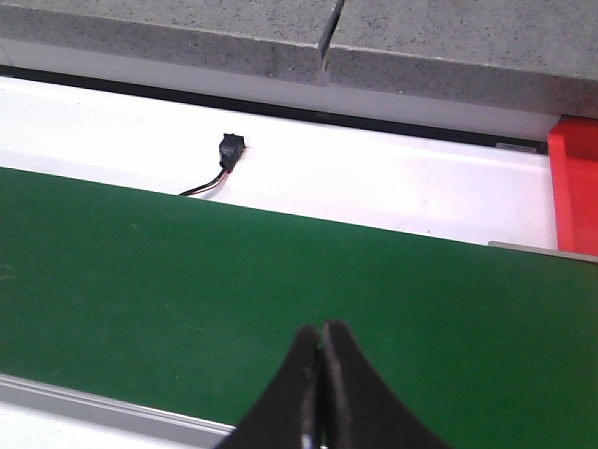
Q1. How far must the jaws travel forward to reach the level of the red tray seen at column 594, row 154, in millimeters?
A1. 366 mm

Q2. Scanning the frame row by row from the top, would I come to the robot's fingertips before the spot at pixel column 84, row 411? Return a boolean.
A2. true

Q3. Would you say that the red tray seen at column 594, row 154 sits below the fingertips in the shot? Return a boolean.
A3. false

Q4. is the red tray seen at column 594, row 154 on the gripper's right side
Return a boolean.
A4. true

